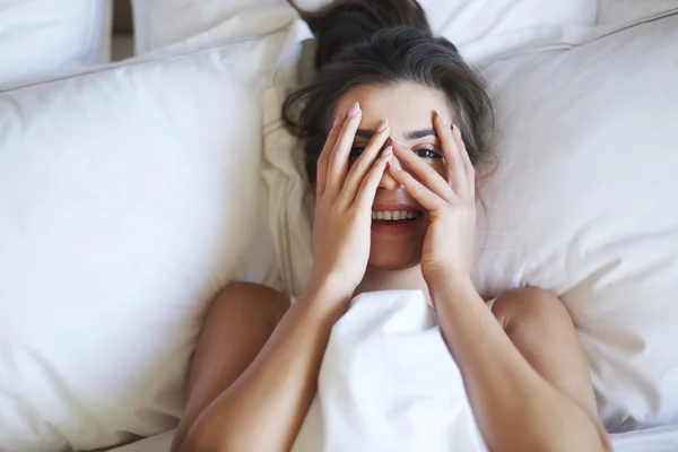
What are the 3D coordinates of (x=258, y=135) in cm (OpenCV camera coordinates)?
(-13, -15, 106)

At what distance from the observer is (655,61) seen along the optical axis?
98 centimetres

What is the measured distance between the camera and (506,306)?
971 mm

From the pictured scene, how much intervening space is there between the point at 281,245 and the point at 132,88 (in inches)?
13.8

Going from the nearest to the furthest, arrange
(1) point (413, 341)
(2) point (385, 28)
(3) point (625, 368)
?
(1) point (413, 341), (3) point (625, 368), (2) point (385, 28)

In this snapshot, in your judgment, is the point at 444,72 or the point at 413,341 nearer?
the point at 413,341

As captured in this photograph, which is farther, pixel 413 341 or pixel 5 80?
pixel 5 80

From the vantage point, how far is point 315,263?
94cm

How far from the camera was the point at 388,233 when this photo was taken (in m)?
0.96

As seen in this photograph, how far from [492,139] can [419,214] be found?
196 millimetres

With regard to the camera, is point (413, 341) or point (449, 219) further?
point (449, 219)

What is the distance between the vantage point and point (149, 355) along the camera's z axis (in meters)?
0.94

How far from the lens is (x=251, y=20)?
3.73 feet

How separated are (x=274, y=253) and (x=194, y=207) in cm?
18

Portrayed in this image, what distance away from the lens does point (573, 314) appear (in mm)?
973

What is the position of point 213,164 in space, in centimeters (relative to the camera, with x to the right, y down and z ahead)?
(-20, -10, 100)

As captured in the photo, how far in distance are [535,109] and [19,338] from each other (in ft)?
2.74

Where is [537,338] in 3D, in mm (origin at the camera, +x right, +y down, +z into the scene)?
(283, 161, 909)

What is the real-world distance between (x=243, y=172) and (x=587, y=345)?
596 mm

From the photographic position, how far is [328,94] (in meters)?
1.04

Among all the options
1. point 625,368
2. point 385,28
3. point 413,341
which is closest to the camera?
point 413,341

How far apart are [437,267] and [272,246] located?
1.06 ft

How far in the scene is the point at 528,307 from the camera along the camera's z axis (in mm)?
943
